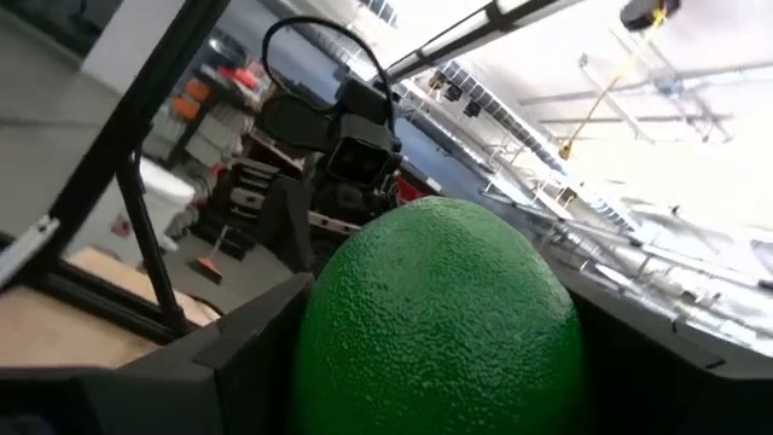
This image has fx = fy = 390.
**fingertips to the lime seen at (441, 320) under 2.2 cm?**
no

